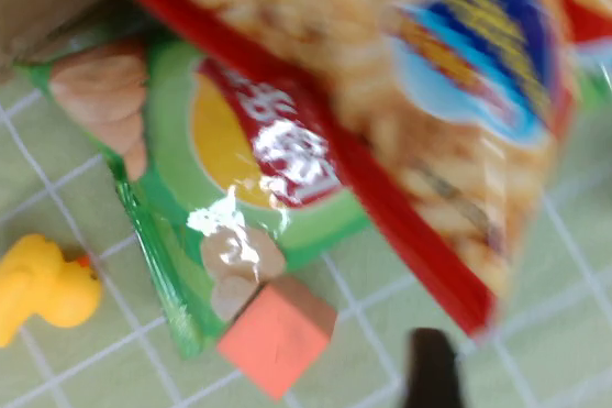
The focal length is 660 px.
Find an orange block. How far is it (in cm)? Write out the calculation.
Location: (284, 329)
Opposite edges: (246, 375), (313, 295)
Size in the image = sqrt((313 - 246)**2 + (375 - 295)**2) = 104 px
Physical size ~ 4.5 cm
Depth = focal length * physical size / size in the image = 660 * 4.5 / 104 = 28.6 cm
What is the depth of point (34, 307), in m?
0.29
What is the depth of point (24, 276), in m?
0.28
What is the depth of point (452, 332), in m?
0.30
